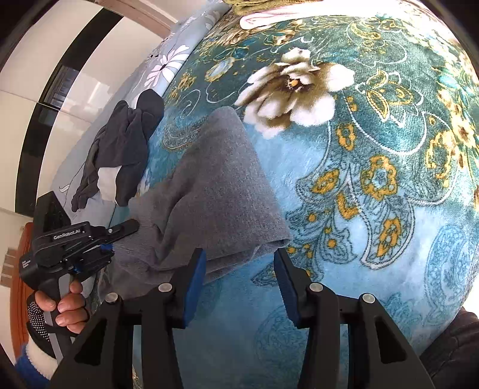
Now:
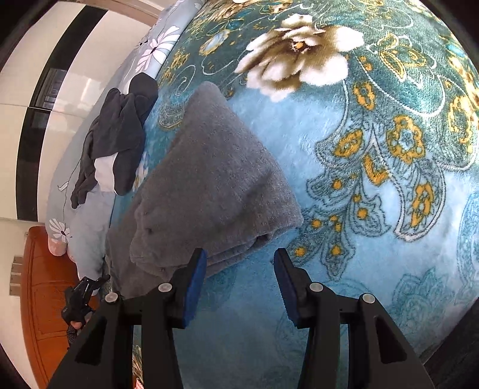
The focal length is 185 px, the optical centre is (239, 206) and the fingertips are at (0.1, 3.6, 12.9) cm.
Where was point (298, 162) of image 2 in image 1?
[280, 196]
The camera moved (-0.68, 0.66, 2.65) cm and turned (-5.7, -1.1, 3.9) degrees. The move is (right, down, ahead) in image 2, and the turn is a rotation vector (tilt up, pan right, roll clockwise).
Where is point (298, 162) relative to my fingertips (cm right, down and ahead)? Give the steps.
Same point in image 1: (280, 196)
Lens distortion: too large to triangulate
Depth by eye ≈ 14.0 cm
Right of the camera ≈ 4.7 cm
Down from the camera ≈ -3.5 cm
From the fingertips = (right, down, depth) − fingertips = (4.7, -3.5, 14.0) − (0.1, 3.6, 12.9) = (4.6, -7.1, 1.1) cm
Is that point where the fingertips would close? no
